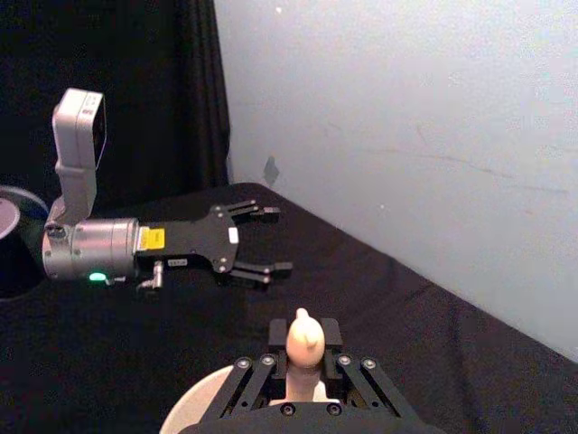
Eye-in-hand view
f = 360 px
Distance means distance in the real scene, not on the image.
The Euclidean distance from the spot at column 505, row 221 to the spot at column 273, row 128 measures 50.3 centimetres.
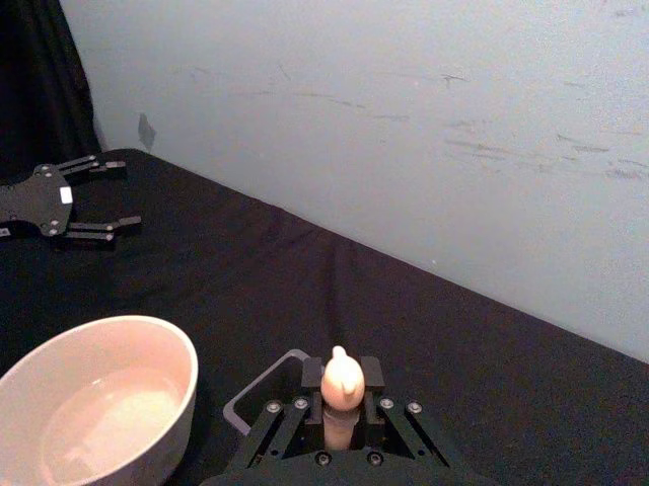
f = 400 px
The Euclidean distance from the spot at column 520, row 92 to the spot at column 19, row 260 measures 59.1 centimetres.
